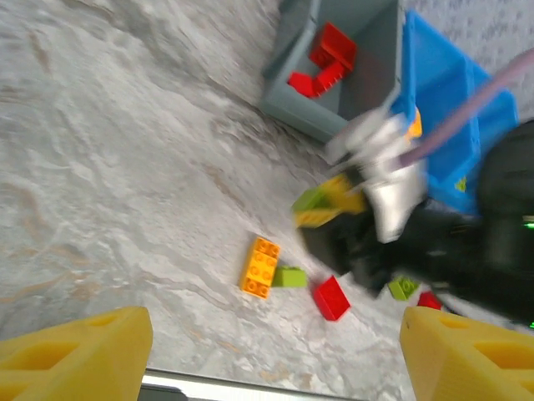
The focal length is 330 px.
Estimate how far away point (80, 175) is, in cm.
31.5
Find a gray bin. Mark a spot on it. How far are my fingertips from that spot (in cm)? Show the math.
Where the fingertips would meet: pixel (275, 324), depth ≈ 9.3 cm
Gray bin: pixel (371, 22), depth ≈ 52.1 cm
Ahead = object depth − fingertip depth = 52.1 − 9.3 = 42.8 cm
Right of the fingertips ≈ 16.0 cm
Down from the fingertips ≈ -32.1 cm
Distance = √(ahead² + right² + down²) = √(42.8² + 16.0² + (-32.1)²) = 55.8 cm
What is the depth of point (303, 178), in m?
0.455
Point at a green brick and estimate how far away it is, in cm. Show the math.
Location: (288, 276)
Edge pixels: (274, 276), (305, 276)
Size in pixels = 305 − 274 = 31 px
Actual size ≈ 3.7 cm
Distance = focal length × actual size / size in pixels = 330 × 3.7 / 31 = 39.4 cm
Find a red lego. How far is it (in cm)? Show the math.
Location: (330, 300)
Edge pixels: (322, 284), (340, 316)
Size in pixels = √((340 − 322)² + (316 − 284)²) = 37 px
Actual size ≈ 4.5 cm
Distance = focal length × actual size / size in pixels = 330 × 4.5 / 37 = 40.1 cm
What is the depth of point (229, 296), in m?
0.362
